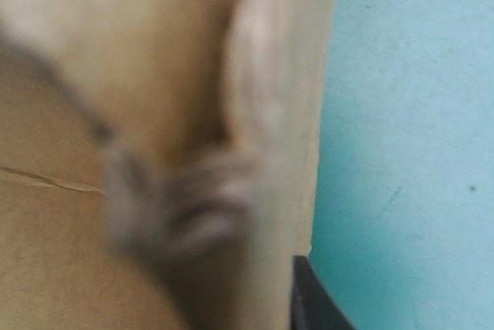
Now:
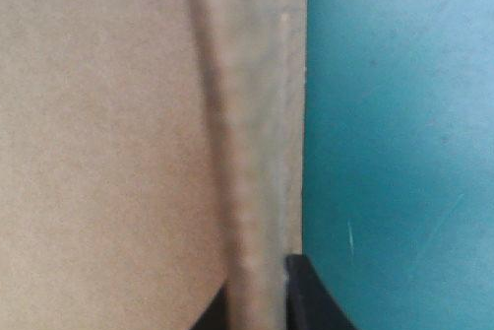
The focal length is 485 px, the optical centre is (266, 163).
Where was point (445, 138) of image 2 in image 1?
[410, 39]
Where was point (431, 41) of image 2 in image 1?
out of view
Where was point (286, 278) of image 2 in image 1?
on the gripper
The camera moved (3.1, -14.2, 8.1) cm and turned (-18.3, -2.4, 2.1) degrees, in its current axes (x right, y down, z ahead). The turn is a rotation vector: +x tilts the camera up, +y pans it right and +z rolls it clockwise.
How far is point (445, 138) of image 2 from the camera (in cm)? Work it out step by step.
Match in image 1: (410, 39)
Lens distortion: small
Without the rotation = (410, 39) rotated by (18.3, 2.4, -2.1) degrees = (448, -158)
Shift in y = -158 - 138 = -296 px
Pixels from centre = -158 - 163 = -321 px
Depth = (focal length · move down - pixels from centre · move ahead) / shift = (485 · (-14.2) - (-321) · 8.1) / (-296) = (-6887 - (-2600.1)) / (-296) = -4286.9 / (-296) = 14.5 cm
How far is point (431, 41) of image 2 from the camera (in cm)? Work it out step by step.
Match in image 1: out of view, so can't triangulate
Depth ≈ 14.1 cm
